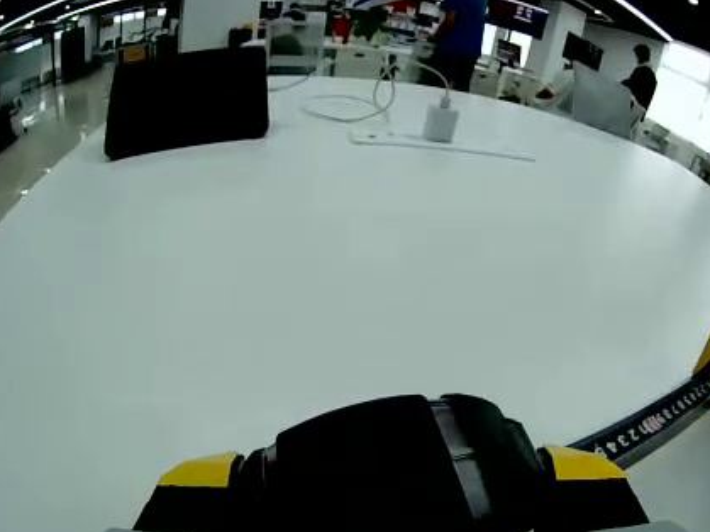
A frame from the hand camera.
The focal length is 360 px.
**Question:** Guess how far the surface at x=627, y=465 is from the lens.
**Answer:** About 130 millimeters.

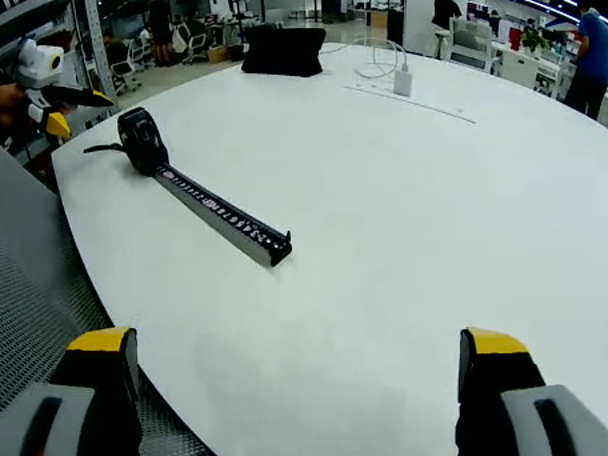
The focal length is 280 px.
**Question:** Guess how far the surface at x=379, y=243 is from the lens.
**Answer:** About 252 millimeters.

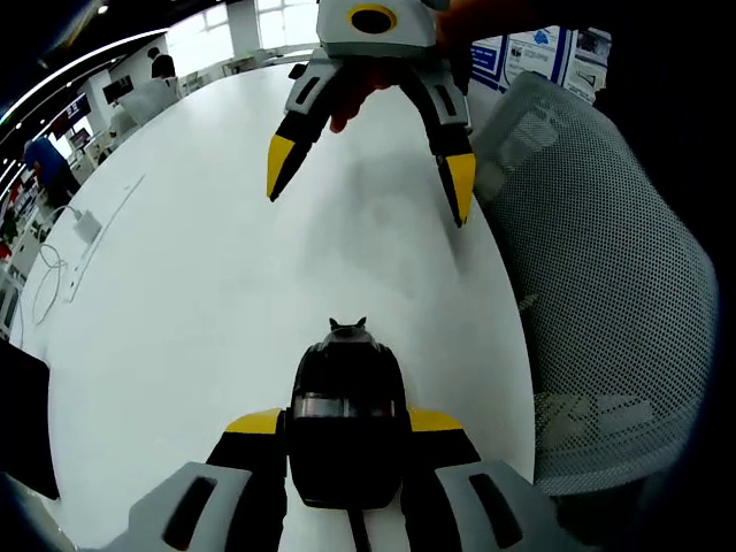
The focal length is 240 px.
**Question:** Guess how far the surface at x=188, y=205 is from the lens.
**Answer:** About 255 millimeters.

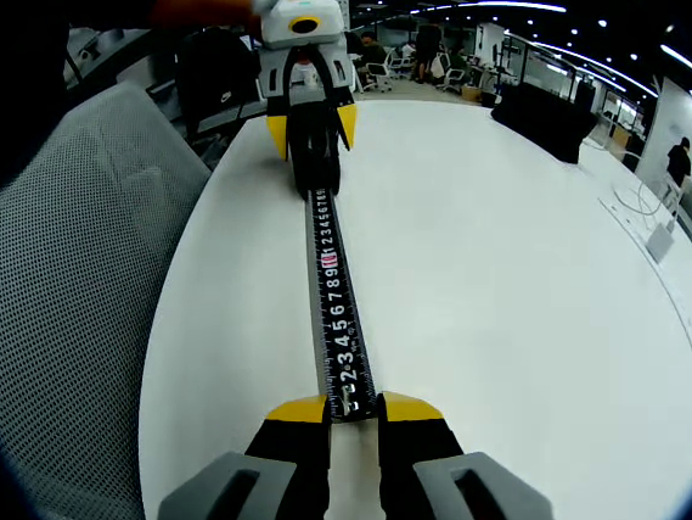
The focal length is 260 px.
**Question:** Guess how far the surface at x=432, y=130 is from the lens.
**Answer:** About 380 millimeters.

